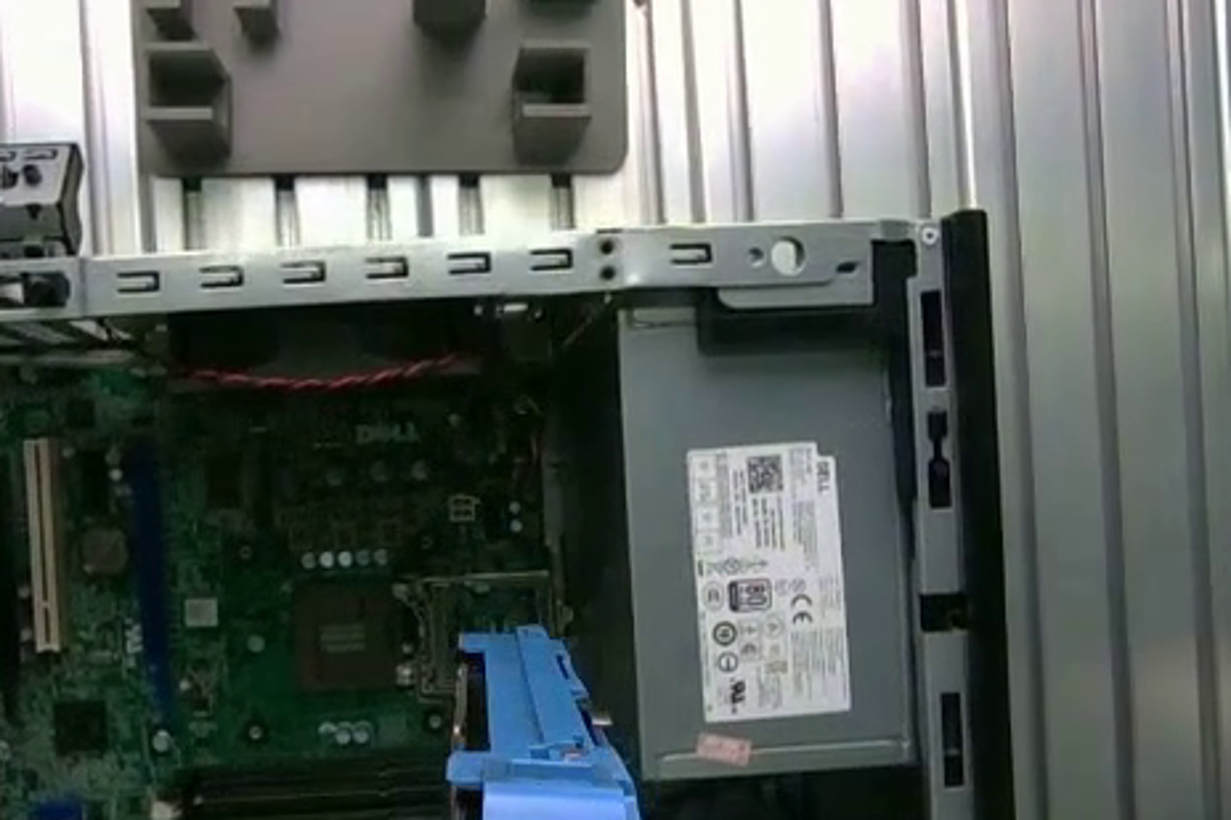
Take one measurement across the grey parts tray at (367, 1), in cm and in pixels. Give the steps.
Real size ~ 20.4 cm
Opposite edges: (136, 2), (622, 2)
Apparent size = 622 - 136 = 486 px
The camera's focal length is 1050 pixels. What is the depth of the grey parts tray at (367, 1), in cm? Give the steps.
Depth = focal length * real size / apparent size = 1050 * 20.4 / 486 = 44.1 cm
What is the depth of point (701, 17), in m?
0.460
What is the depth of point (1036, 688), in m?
0.465
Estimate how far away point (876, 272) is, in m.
0.288
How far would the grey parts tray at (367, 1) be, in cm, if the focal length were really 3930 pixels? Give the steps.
Depth = focal length * real size / apparent size = 3930 * 20.4 / 486 = 165.0 cm
